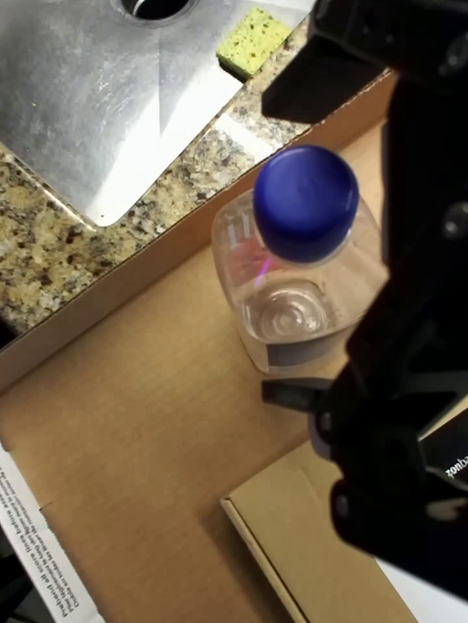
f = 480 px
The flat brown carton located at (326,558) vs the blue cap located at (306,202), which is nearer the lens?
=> The blue cap
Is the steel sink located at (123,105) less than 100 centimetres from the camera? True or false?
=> True
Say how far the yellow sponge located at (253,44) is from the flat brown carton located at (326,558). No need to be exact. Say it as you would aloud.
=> Fifty centimetres
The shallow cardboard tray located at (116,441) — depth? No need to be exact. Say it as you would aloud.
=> Thirty centimetres
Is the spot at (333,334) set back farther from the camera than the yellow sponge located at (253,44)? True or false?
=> False
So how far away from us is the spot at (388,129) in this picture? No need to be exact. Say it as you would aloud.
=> Ten centimetres
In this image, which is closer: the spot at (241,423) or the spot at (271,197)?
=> The spot at (271,197)
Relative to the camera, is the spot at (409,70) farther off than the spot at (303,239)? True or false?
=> False
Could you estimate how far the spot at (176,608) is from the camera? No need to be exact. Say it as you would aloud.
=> Twenty-eight centimetres
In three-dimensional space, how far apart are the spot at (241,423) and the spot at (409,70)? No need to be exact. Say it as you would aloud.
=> Twenty-four centimetres
